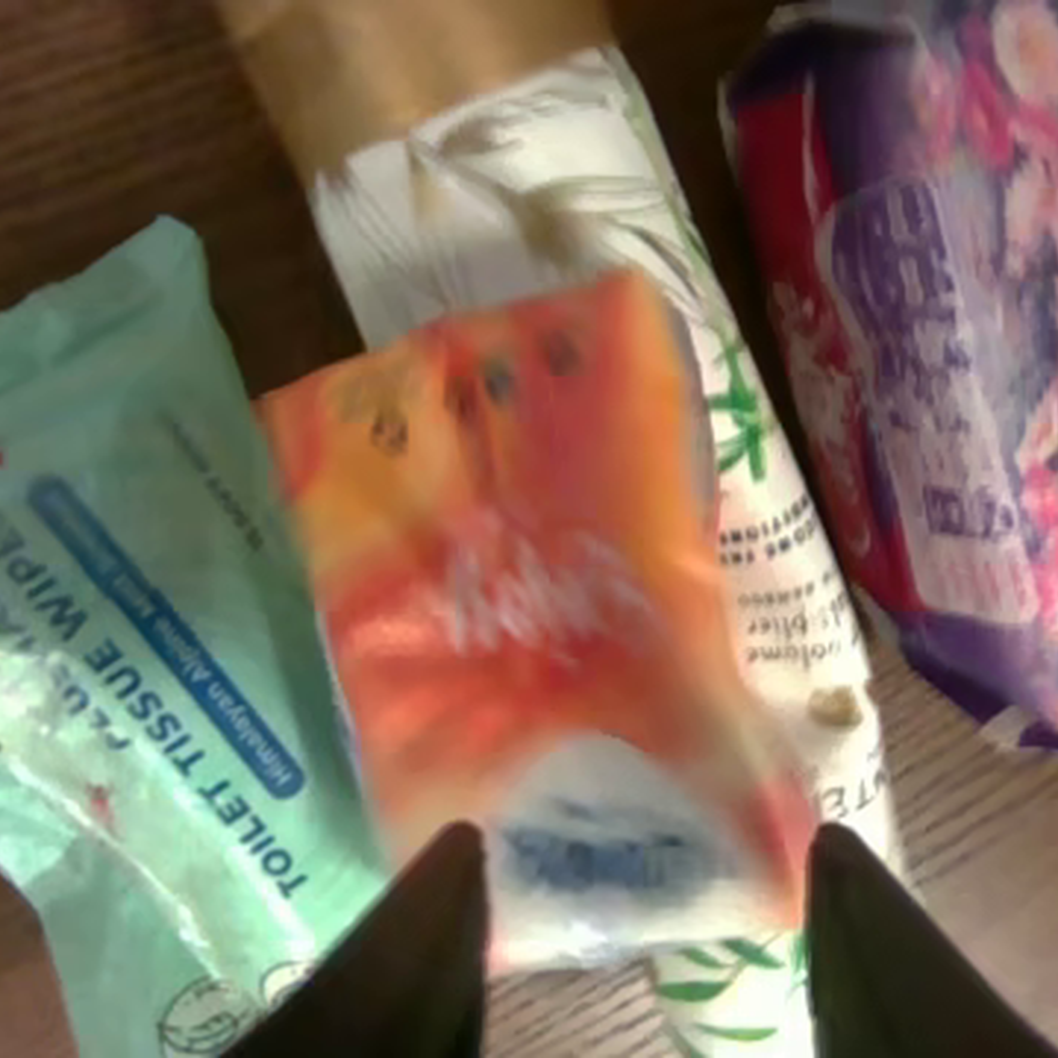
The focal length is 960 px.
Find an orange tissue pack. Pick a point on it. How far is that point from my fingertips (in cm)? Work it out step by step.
Where the fingertips would meet: at (633, 876), depth ≈ 9.5 cm
Orange tissue pack: at (489, 451), depth ≈ 10.1 cm
Forward = object depth − fingertip depth = 10.1 − 9.5 = 0.6 cm
Right of the fingertips ≈ -1.5 cm
Down from the fingertips ≈ -4.3 cm
Straight-line distance = √(forward² + right² + down²) = √(0.6² + (-1.5)² + (-4.3)²) = 4.6 cm
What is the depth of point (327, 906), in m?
0.13
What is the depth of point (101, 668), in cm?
11.4
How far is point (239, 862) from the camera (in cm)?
12.2
